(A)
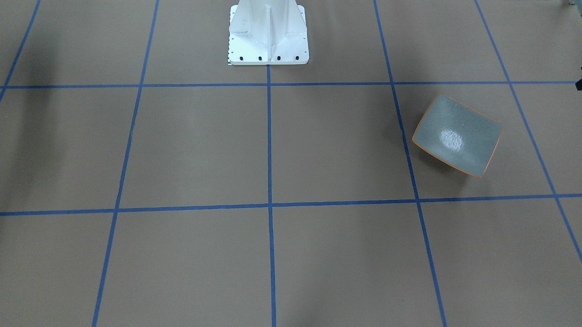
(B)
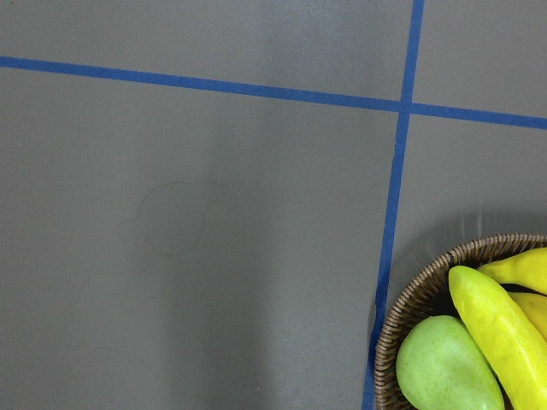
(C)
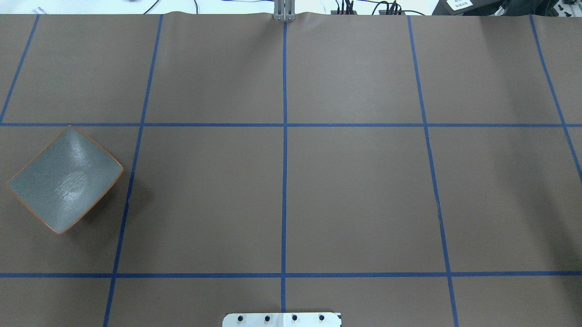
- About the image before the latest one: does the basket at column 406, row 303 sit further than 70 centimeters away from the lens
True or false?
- False
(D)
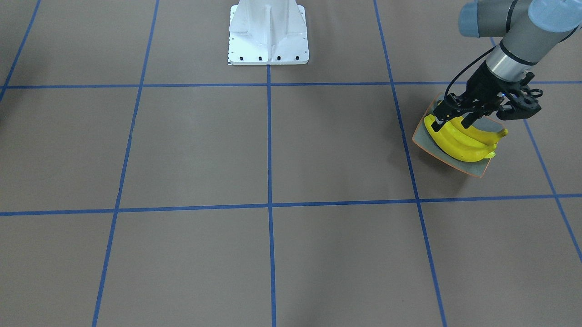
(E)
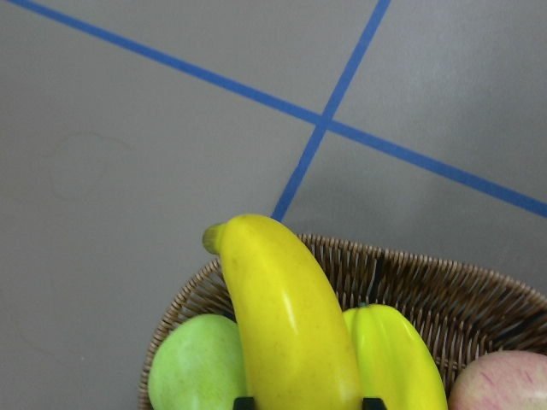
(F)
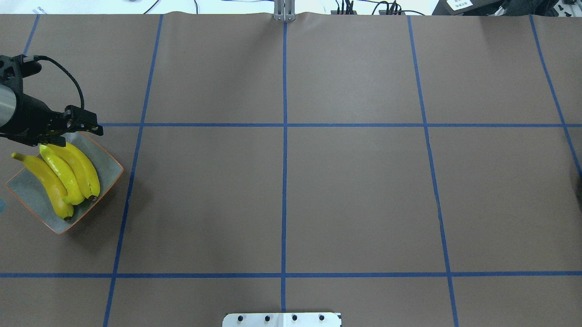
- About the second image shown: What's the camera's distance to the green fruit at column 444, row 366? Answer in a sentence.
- Looking through the camera, the green fruit at column 444, row 366 is about 28.4 centimeters away.
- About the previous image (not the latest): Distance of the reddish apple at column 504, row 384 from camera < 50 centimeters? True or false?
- True
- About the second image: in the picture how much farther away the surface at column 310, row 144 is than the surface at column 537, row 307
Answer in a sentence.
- The front-to-back separation from the surface at column 537, row 307 back to the surface at column 310, row 144 is 7.5 centimeters.
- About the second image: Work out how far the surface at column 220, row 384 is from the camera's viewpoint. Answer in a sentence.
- The scene depth at the surface at column 220, row 384 is 36.2 centimeters.
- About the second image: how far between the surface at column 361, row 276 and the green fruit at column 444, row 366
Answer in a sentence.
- The surface at column 361, row 276 and the green fruit at column 444, row 366 are 10.1 centimeters apart.
